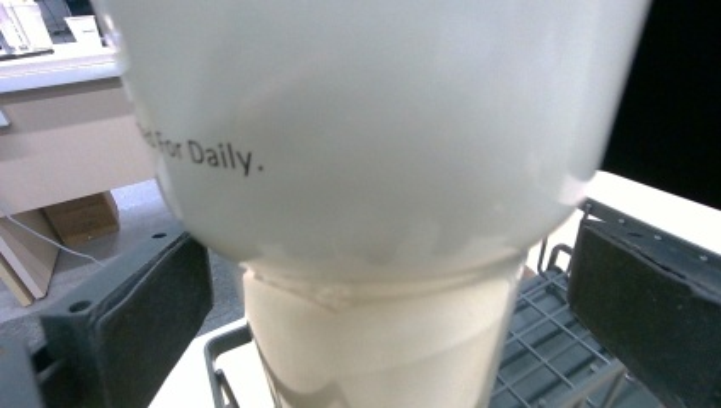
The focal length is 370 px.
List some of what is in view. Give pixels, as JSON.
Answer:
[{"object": "tumbler", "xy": [366, 170]}]

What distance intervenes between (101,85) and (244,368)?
117.2 cm

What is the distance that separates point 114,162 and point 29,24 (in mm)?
498

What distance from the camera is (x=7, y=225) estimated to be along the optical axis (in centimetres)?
119.0

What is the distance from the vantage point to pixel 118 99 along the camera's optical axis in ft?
3.700

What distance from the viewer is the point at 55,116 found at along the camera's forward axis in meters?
1.073

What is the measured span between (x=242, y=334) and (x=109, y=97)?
4.088 ft

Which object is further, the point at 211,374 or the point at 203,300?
the point at 211,374

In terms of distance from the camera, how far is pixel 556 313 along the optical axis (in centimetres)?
23.8

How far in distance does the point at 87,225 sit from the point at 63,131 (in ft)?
1.997

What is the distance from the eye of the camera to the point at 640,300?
7.1cm

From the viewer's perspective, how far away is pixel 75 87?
106.1 centimetres

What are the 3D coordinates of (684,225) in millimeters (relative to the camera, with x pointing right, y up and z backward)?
(326, -21, -369)

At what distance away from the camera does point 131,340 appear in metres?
0.063

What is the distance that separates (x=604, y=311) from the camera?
3.15 inches

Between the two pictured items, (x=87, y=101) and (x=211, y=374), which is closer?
(x=211, y=374)

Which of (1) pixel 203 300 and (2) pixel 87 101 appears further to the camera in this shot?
(2) pixel 87 101

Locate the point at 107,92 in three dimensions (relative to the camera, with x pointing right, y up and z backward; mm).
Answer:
(-763, 337, -1106)
